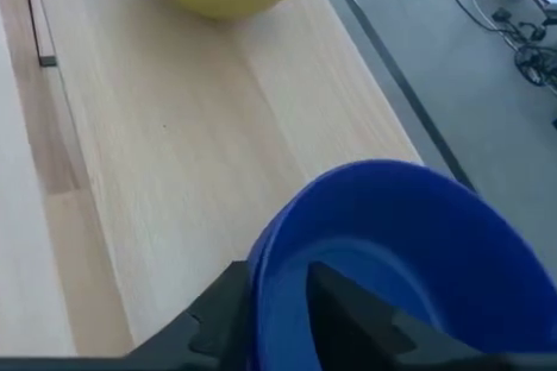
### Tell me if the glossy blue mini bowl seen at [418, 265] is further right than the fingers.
yes

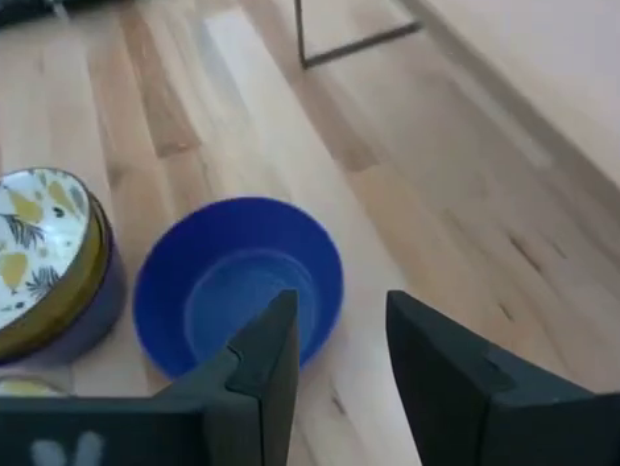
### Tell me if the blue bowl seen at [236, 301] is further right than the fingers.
no

